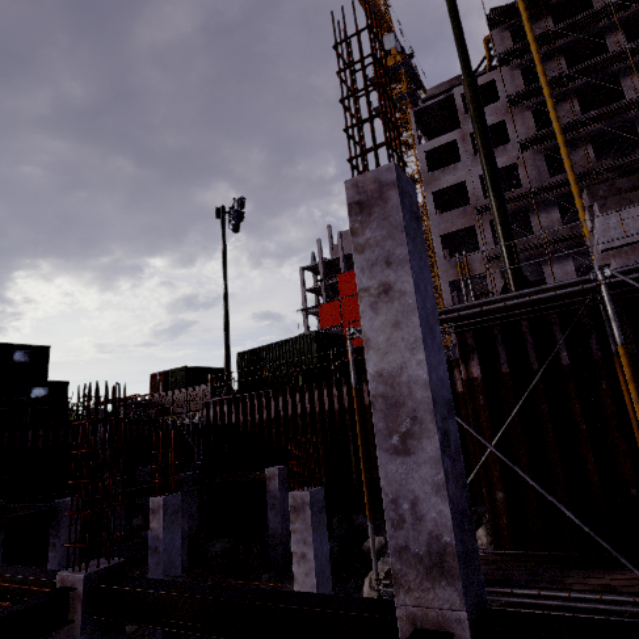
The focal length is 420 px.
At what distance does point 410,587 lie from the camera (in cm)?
355

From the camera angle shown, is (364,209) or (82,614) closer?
(364,209)

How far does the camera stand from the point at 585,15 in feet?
89.9

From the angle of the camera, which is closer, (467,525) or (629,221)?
(467,525)

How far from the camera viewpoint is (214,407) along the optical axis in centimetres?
2256

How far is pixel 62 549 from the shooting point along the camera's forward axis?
49.4ft

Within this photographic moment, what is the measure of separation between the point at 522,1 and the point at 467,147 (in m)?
11.2

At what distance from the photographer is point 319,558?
9.85 metres

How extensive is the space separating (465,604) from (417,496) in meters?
0.82

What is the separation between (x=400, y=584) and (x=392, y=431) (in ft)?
4.02

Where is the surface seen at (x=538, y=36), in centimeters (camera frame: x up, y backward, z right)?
(2157, -2916, 1670)

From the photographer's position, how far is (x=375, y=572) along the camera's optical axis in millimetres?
6597

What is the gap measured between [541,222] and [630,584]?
28847 millimetres

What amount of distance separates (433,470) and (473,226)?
31949 mm

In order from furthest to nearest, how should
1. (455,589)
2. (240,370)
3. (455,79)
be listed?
(455,79) > (240,370) > (455,589)

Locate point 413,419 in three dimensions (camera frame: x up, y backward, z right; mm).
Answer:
(-873, -3711, 857)

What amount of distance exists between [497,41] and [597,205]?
31.5 meters

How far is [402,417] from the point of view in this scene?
3.77m

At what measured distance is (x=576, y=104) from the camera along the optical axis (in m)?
28.6

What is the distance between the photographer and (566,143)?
26.6 m

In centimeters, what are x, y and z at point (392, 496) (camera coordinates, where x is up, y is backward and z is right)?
(-154, -373, 67)

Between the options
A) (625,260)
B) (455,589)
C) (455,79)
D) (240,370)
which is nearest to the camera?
(455,589)

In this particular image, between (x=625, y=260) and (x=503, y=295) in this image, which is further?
(x=625, y=260)
